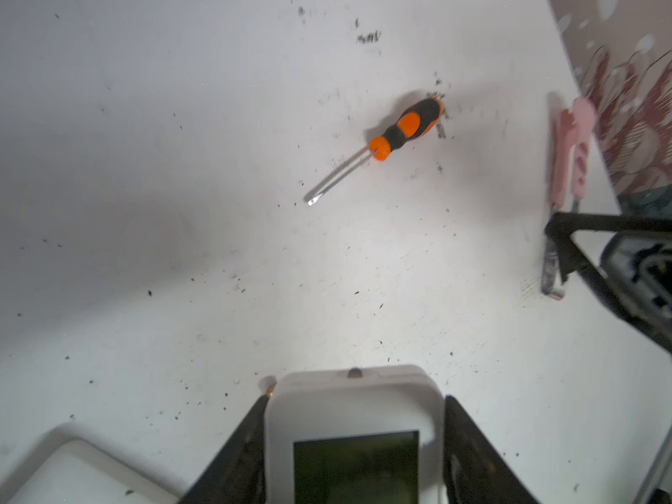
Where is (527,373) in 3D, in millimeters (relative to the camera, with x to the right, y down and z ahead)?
(198, 116, 281)

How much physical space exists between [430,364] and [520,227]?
0.18m

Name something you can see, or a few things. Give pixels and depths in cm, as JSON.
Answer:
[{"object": "remote control", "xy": [354, 436], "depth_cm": 8.3}]

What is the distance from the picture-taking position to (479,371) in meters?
0.26

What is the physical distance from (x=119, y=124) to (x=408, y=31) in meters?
0.26

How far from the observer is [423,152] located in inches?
10.43

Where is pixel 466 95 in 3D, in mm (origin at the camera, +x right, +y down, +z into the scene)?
(142, -159, 295)

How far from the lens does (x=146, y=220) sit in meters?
0.18

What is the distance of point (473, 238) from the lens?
0.28 m

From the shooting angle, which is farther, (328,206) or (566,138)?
(566,138)

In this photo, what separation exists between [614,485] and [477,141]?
0.40m

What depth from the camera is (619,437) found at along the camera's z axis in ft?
1.07

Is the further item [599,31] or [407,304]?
[599,31]

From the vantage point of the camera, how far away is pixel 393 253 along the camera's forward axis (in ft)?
0.79

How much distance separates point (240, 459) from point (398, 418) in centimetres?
4.3

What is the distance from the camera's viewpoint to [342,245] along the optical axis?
223 mm

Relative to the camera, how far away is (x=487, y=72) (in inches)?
12.31

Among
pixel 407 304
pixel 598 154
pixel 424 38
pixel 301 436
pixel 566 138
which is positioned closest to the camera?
pixel 301 436
